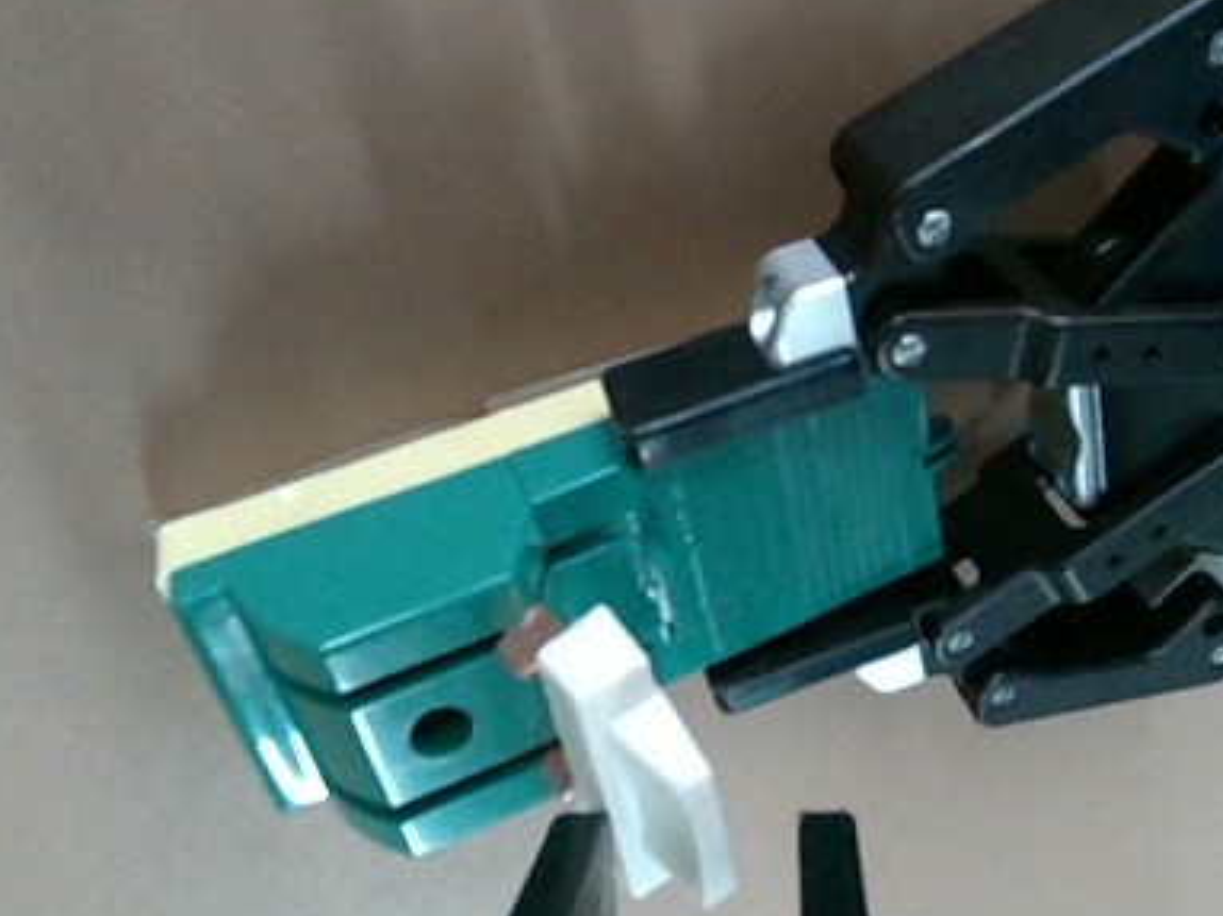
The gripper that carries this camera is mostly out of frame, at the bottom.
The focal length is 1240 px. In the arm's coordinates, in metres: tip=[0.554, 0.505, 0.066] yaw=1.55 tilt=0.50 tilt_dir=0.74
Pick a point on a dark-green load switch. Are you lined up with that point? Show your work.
Dark-green load switch: pixel (601, 572)
Spot straight below the gripper: (574, 596)
Gap right in the image ≈ -0.002 m
Gap up in the image ≈ 0.025 m
Image right, in the arm's axes = (cos(yaw), sin(yaw)) = (cos(1.55), sin(1.55)) = (0.021, 1.000)
Image up, in the arm's axes = (-sin(yaw), cos(yaw)) = (-1.000, 0.021)
Move = gap right * image right + gap up * image up = -0.002 * (0.021, 1.000) + 0.025 * (-1.000, 0.021) = (-0.025, -0.001) m
Target = tip + move = (0.554, 0.505) + (-0.025, -0.001) = (0.529, 0.504) m
Distance to move = sqrt((-0.025)^2 + (-0.001)^2) = 0.025 m
Lined up (within 0.02 m)? 0.025 >= 0.02, so no
